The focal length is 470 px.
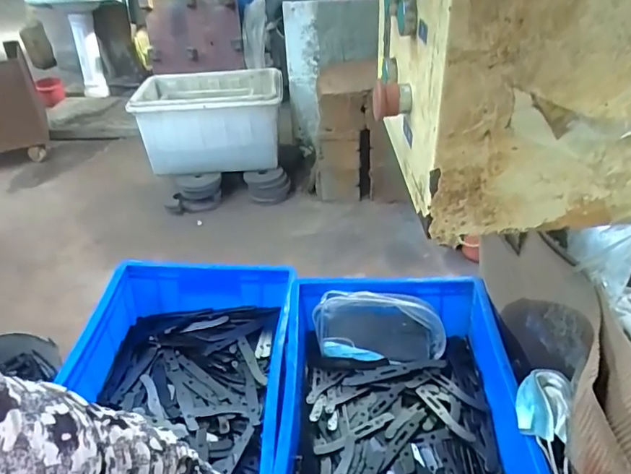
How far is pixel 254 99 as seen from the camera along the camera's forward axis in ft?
7.00

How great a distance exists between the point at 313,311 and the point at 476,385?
0.892 ft

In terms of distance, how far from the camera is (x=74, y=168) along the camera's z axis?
261.0cm

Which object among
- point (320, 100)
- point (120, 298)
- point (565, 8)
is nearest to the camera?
point (565, 8)

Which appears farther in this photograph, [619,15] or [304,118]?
[304,118]

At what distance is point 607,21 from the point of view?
309mm

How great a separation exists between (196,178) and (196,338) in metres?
1.56

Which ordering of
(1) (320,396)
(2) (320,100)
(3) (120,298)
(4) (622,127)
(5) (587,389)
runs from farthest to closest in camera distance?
1. (2) (320,100)
2. (3) (120,298)
3. (1) (320,396)
4. (5) (587,389)
5. (4) (622,127)

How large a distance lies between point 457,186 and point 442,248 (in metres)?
1.75

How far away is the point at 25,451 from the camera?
0.671 feet

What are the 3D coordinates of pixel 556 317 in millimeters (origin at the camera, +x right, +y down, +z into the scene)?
(269, 90, 530)

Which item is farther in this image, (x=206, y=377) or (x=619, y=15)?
(x=206, y=377)

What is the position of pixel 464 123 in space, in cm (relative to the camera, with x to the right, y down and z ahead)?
(10.9, -8.3, 34.7)

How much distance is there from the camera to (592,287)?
45.6 centimetres

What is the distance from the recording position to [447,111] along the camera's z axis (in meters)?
0.34

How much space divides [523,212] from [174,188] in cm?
203.5

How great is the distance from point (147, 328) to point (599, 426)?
677 millimetres

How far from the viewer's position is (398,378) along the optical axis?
2.352ft

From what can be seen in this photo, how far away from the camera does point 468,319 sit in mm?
783

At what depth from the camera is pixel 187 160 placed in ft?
7.08

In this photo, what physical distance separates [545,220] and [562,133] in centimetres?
8.4

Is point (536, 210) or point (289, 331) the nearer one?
point (536, 210)

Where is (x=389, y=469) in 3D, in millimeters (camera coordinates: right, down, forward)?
(94, 296, 605)
